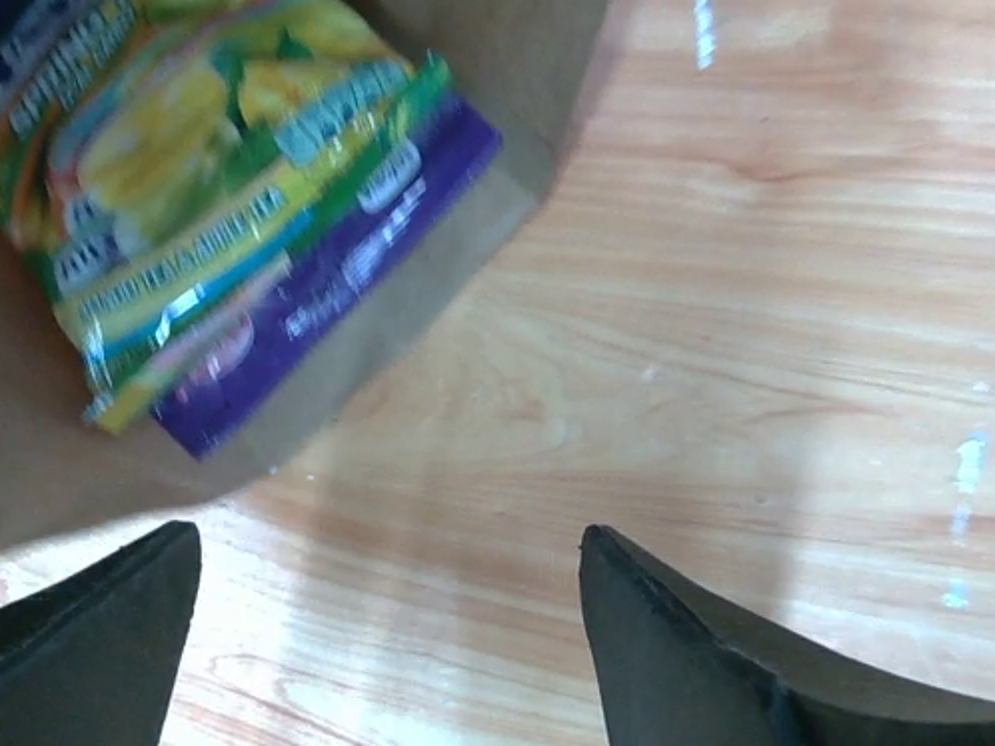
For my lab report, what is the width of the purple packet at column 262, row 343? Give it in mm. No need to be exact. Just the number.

20

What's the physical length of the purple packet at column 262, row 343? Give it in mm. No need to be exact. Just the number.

131

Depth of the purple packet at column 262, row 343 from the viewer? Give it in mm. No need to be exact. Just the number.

228

